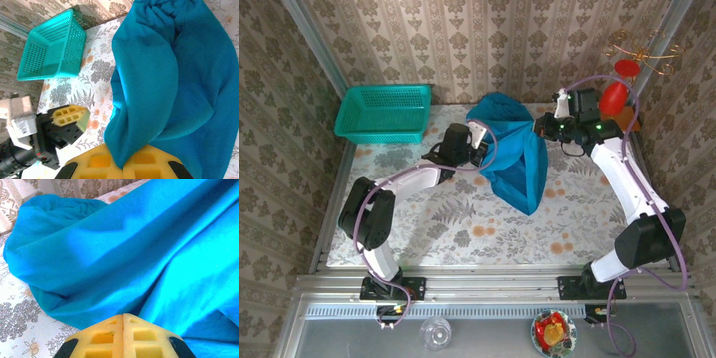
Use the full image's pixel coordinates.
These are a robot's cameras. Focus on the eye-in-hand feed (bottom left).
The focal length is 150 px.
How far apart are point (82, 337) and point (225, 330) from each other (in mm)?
270

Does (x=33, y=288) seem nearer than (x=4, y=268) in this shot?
Yes

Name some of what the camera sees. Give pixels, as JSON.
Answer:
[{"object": "blue fabric", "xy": [149, 246]}]

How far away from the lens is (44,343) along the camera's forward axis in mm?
222

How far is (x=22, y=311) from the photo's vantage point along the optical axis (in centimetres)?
24.5

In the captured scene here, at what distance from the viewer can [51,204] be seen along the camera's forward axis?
0.342 m

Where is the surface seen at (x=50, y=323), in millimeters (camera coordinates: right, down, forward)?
(-116, 90, 238)

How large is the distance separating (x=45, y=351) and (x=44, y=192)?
341mm

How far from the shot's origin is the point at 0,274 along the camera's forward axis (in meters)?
0.282

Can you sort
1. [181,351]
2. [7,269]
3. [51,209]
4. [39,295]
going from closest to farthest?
1. [181,351]
2. [39,295]
3. [7,269]
4. [51,209]

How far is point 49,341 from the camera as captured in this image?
8.79 inches

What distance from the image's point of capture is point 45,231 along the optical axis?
292 millimetres

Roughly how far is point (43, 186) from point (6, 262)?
193 millimetres

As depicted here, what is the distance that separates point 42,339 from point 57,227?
0.213 meters

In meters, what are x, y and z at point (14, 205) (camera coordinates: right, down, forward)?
(-0.239, -0.141, 0.324)

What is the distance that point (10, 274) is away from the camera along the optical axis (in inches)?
11.11

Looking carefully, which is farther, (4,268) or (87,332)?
(4,268)

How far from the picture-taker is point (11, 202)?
0.317 metres
